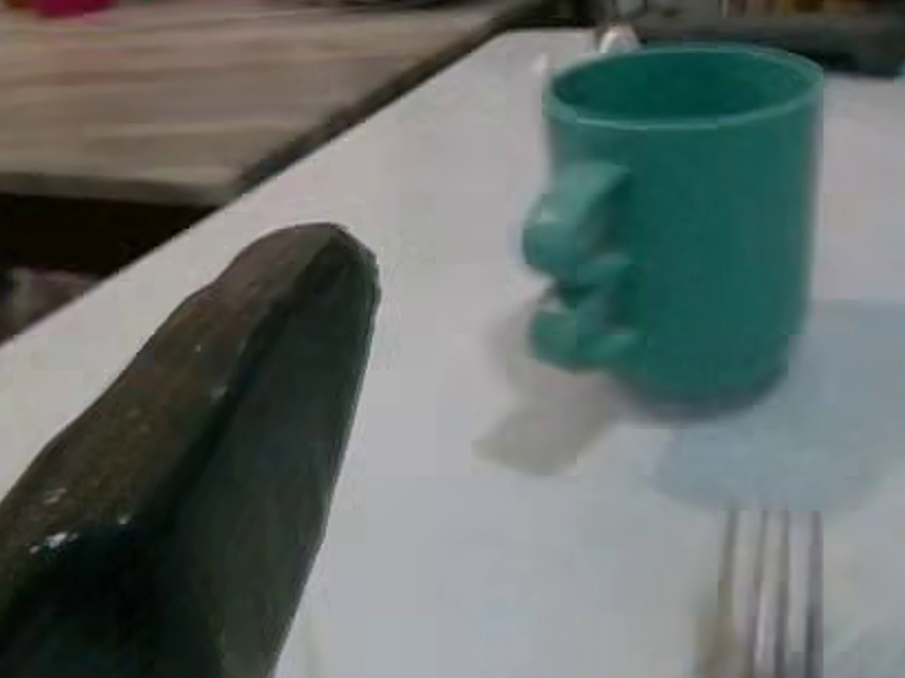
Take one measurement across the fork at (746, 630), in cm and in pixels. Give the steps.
Actual span ≈ 2.5 cm
Opposite edges: (699, 630), (822, 630)
Apparent span = 822 - 699 = 123 px
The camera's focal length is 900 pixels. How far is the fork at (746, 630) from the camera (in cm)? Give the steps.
Distance = focal length × actual span / apparent span = 900 × 2.5 / 123 = 18.3 cm
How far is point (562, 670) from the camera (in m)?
0.184
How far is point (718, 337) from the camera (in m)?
0.239
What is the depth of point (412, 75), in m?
0.626
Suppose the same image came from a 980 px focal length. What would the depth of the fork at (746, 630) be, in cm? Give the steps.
Distance = focal length × actual span / apparent span = 980 × 2.5 / 123 = 19.9 cm
